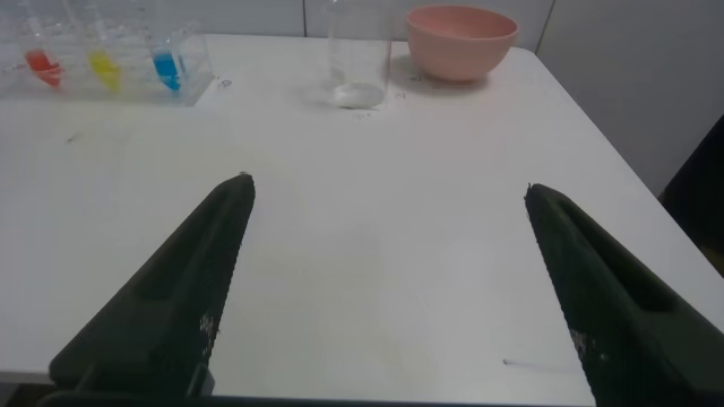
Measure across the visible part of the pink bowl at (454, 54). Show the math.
Actual size ≈ 12.6 cm
Edge pixels: (408, 43), (511, 43)
Apparent size = 511 − 408 = 103 px
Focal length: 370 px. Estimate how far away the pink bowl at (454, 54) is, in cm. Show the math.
Distance from the camera = focal length × actual size ÷ apparent size = 370 × 12.6 ÷ 103 = 45.3 cm
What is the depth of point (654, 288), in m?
0.079
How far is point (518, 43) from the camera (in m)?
0.624
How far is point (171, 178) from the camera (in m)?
0.341
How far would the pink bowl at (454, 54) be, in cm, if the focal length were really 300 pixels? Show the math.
Distance from the camera = focal length × actual size ÷ apparent size = 300 × 12.6 ÷ 103 = 36.7 cm
